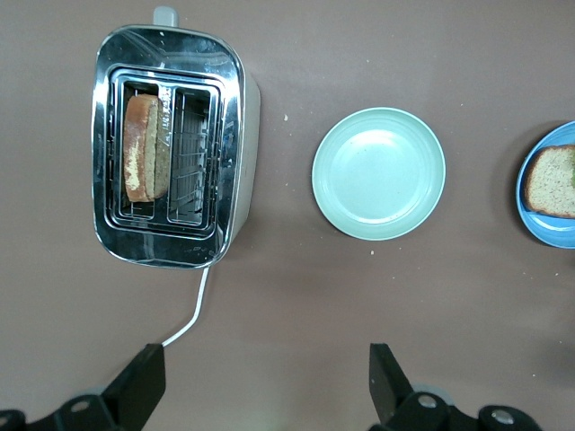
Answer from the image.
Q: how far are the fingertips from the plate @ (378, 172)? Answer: 42.0 cm
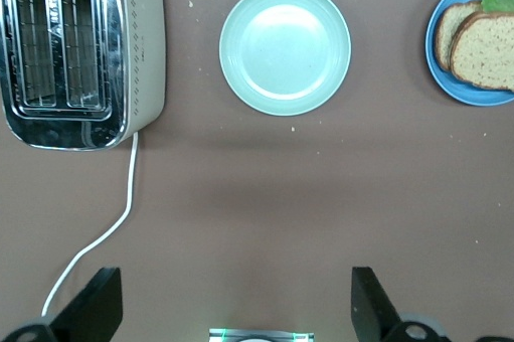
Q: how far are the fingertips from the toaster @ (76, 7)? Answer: 41.9 cm
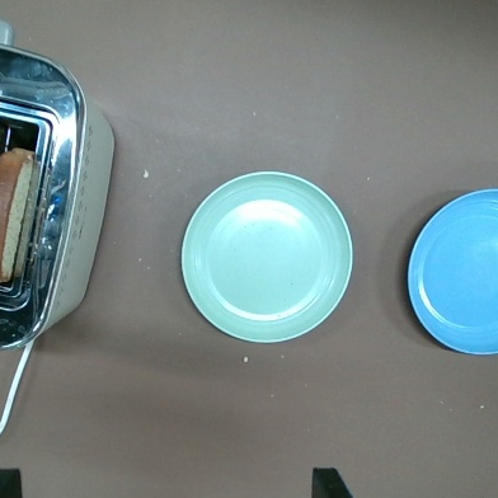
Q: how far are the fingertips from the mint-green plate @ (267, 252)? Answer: 44.7 cm
